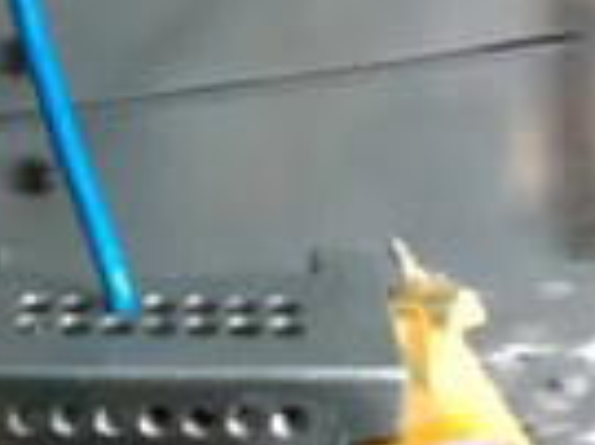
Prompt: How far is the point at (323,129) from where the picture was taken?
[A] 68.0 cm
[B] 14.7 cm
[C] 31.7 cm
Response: C

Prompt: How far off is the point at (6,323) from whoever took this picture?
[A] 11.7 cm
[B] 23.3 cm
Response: A

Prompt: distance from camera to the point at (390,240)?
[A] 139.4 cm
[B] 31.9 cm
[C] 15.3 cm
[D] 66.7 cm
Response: B

